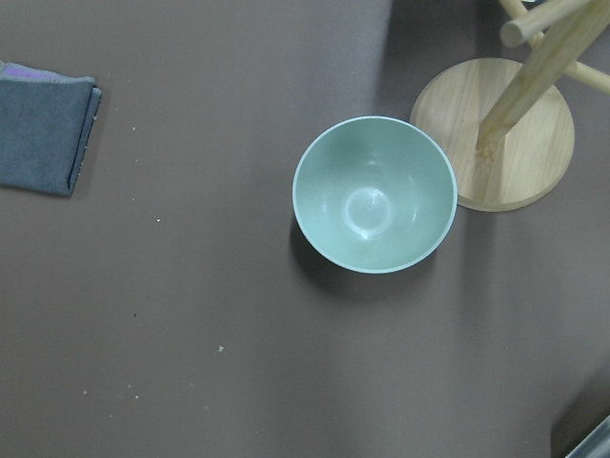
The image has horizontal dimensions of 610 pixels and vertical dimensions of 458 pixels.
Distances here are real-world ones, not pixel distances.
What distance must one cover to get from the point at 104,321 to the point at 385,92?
35.1cm

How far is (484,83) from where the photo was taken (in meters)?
0.42

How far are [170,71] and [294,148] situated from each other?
158mm

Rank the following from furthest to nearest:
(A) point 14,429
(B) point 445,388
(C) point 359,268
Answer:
(A) point 14,429 > (B) point 445,388 > (C) point 359,268

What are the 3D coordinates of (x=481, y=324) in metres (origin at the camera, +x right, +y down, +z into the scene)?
(0.155, 0.086, 0.389)

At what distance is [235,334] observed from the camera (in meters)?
0.41

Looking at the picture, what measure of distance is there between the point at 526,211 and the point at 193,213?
0.31 meters

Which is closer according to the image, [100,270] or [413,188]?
[413,188]

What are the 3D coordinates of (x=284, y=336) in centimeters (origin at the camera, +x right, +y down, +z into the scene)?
(-2.0, 9.9, 40.2)

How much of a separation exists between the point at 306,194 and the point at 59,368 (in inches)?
11.22

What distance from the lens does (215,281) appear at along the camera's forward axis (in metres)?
0.42

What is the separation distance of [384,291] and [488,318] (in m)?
0.09

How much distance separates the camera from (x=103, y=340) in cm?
41.5

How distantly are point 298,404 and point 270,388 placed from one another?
2.9cm

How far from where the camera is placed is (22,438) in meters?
0.41

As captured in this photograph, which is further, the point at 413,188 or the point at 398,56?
the point at 398,56

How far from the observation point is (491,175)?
403mm

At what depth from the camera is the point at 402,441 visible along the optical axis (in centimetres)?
37.7

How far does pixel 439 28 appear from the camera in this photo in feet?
1.46

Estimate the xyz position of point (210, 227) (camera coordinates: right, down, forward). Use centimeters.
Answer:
(-9.3, 0.0, 42.7)

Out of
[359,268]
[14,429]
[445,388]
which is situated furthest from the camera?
[14,429]

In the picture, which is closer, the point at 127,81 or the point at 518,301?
the point at 518,301

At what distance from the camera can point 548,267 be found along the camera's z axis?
0.39m
